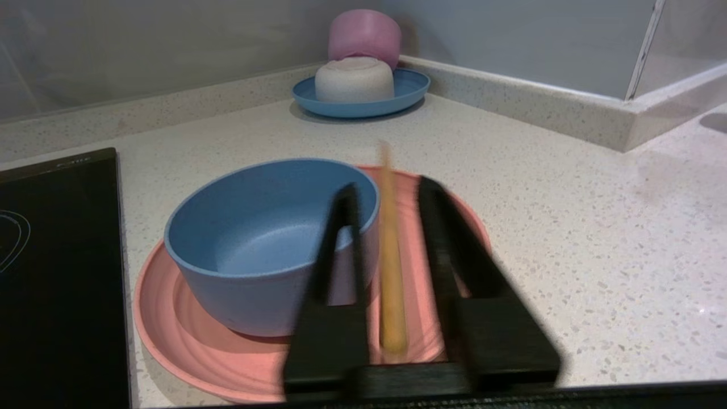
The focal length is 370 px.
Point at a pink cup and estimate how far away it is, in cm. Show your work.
Pixel: (364, 36)
Edge pixels: (329, 31), (400, 42)
Size in the image = √((400 − 329)² + (42 − 31)²) = 72 px
True size ≈ 10.4 cm
Depth = focal length × true size / size in the image = 370 × 10.4 / 72 = 53.4 cm
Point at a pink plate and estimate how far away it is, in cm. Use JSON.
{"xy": [228, 362], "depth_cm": 17.7}
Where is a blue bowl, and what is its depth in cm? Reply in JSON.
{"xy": [243, 233], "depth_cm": 24.3}
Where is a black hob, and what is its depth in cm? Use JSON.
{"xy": [64, 361], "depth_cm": 18.2}
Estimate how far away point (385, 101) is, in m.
0.455
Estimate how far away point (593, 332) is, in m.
0.183
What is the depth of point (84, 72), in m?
0.465
